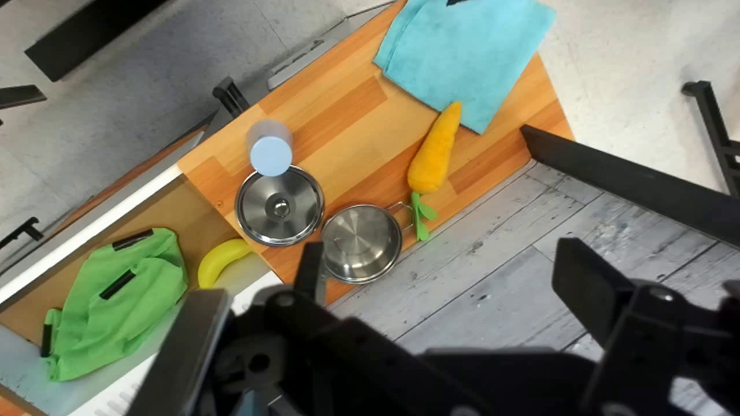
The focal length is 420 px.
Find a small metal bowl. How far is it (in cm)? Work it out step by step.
Location: (361, 233)
Opposite edges: (358, 204), (366, 282)
Size in pixels = √((366 - 358)² + (282 - 204)²) = 78 px
Real size ≈ 9.3 cm
Distance = focal length × real size / size in pixels = 420 × 9.3 / 78 = 50.1 cm
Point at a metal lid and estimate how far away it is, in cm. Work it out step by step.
Location: (278, 208)
Opposite edges: (235, 215), (323, 199)
Size in pixels = √((323 - 235)² + (215 - 199)²) = 89 px
Real size ≈ 9.8 cm
Distance = focal length × real size / size in pixels = 420 × 9.8 / 89 = 46.2 cm
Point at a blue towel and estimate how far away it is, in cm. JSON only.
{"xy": [458, 48], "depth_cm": 44.4}
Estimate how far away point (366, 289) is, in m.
0.511
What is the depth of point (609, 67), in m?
1.114
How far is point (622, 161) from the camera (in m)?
0.347
